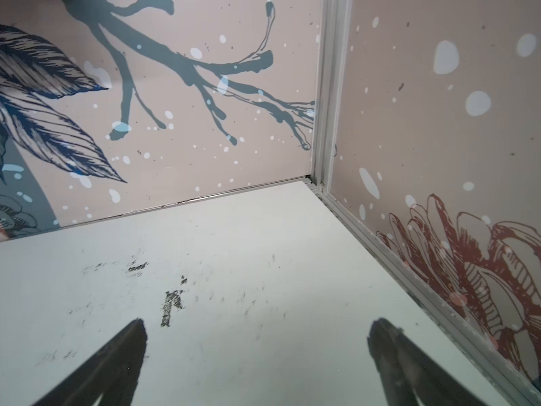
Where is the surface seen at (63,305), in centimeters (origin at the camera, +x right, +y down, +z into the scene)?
(-26.6, 12.3, 28.0)

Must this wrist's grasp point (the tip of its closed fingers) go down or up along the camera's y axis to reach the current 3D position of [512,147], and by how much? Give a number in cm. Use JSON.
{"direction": "up", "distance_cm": 9.8}

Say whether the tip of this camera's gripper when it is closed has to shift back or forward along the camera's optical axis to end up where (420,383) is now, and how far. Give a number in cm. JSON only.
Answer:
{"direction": "back", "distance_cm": 2.5}

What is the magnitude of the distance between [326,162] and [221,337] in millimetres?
411

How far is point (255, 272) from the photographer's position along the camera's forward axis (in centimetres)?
32.0

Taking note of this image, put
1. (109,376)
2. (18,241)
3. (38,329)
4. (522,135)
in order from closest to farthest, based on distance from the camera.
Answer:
(109,376) < (522,135) < (38,329) < (18,241)

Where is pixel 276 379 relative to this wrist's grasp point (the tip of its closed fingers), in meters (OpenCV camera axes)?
(0.011, 0.107, 0.124)

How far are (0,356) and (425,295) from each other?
1.715 feet

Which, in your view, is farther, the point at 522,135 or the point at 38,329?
the point at 38,329

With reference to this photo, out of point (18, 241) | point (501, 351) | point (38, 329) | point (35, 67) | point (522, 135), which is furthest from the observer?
point (18, 241)

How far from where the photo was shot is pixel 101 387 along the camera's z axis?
0.067 meters

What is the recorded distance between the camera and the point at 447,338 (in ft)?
0.816

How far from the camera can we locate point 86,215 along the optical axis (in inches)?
17.53

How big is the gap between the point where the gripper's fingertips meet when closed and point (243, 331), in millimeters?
182

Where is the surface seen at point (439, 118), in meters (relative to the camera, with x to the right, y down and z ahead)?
(0.203, -0.095, 0.283)

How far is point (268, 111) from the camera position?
472 millimetres

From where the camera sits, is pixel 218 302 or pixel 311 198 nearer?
pixel 218 302

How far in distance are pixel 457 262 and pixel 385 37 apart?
0.301m

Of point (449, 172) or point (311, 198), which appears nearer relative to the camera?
point (449, 172)

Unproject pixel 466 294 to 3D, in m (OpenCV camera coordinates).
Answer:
(0.245, 0.107, 0.301)

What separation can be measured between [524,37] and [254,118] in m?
0.367

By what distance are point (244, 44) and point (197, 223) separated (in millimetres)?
313

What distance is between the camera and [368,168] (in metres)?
0.420

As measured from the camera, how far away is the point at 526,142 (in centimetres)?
21.6

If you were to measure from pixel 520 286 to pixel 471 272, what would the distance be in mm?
45

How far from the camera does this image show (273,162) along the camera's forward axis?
0.531 metres

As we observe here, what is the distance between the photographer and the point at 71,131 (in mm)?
381
